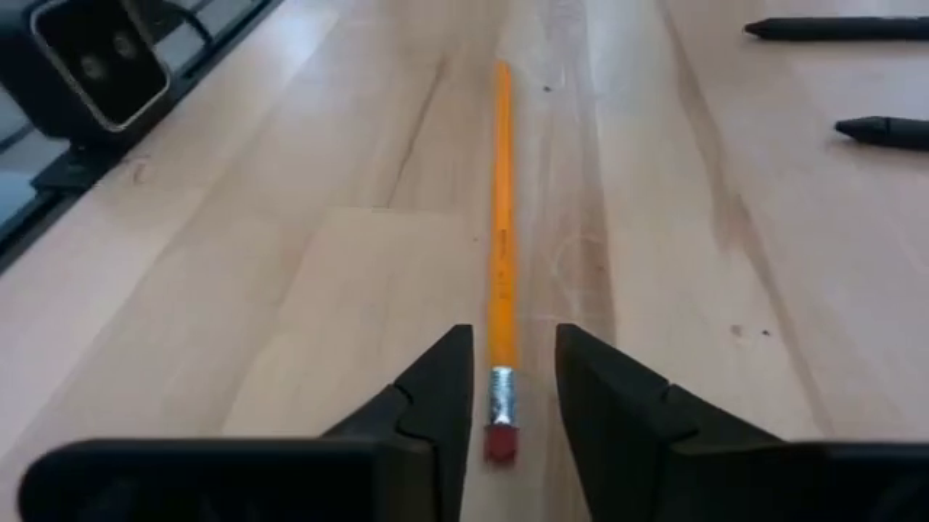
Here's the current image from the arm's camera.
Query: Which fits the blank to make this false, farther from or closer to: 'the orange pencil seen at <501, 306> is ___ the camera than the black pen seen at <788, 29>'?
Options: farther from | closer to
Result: farther from
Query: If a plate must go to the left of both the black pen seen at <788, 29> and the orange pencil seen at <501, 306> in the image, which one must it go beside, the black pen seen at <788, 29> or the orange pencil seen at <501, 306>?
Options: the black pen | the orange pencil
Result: the orange pencil
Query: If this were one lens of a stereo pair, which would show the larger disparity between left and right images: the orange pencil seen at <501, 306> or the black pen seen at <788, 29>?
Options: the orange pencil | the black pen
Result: the orange pencil
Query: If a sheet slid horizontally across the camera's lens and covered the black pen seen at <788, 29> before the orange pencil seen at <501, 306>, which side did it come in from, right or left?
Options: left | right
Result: right
